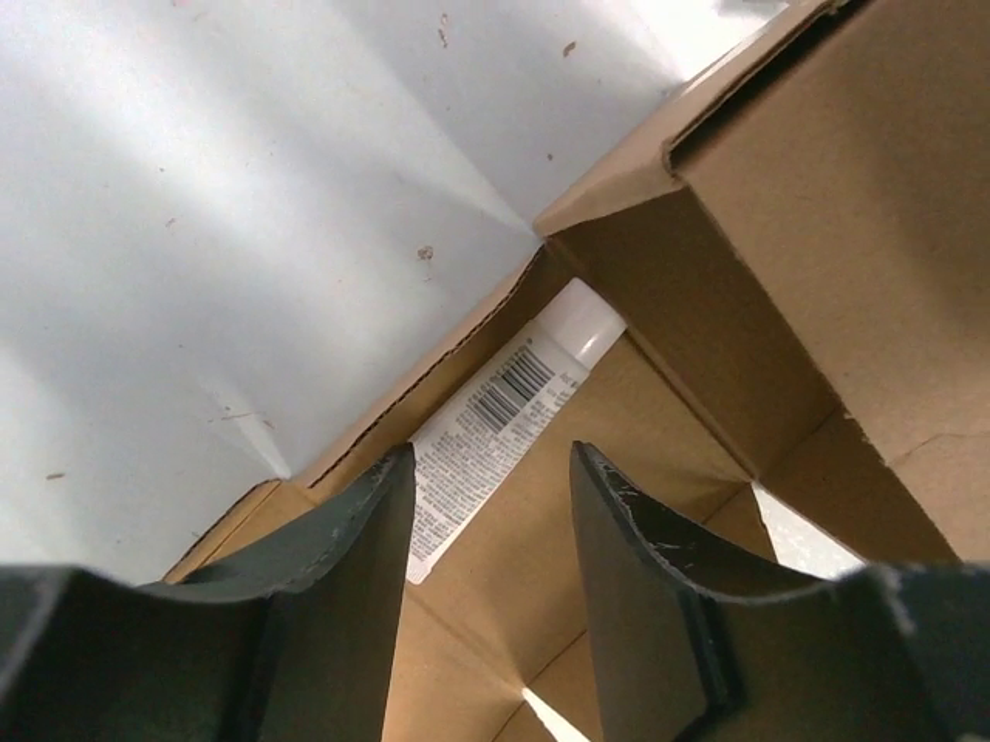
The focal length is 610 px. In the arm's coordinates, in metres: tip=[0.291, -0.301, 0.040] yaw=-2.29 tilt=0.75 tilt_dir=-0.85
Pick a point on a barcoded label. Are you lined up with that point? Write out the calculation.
Barcoded label: pixel (503, 405)
Going straight down, the gripper lands at: (488, 435)
Offset right in the image: about 0.004 m
Offset up in the image: about 0.008 m
Image right, in the arm's axes = (cos(yaw), sin(yaw)) = (cos(-2.29), sin(-2.29)) = (-0.659, -0.752)
Image up, in the arm's axes = (-sin(yaw), cos(yaw)) = (0.752, -0.659)
Move = offset right * image right + offset up * image up = 0.004 * (-0.659, -0.752) + 0.008 * (0.752, -0.659) = (0.003, -0.008) m
Goal = tip + move = (0.291, -0.301) + (0.003, -0.008) = (0.294, -0.309) m
Length of the move = sqrt(0.003^2 + (-0.008)^2) = 0.009 m
Lined up (within 0.02 m)? 0.009 < 0.02, so yes
